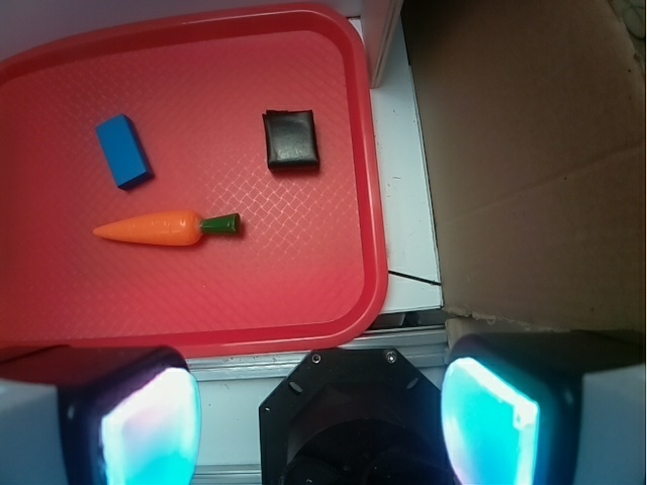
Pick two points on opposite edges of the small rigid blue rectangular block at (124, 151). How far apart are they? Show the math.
Physical span ≈ 3.5 cm
Endpoints: (106, 159), (140, 145)
Span in the image = √((140 - 106)² + (159 - 145)²) = 37 px
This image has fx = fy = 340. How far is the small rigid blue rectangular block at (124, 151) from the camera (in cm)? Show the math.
Depth = focal length · physical span / span in the image = 340 · 3.5 / 37 = 32.2 cm
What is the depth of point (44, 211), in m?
0.311
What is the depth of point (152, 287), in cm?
30.7
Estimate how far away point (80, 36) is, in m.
0.314
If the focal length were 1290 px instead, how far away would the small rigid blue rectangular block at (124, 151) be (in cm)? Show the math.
Depth = focal length · physical span / span in the image = 1290 · 3.5 / 37 = 122.0 cm
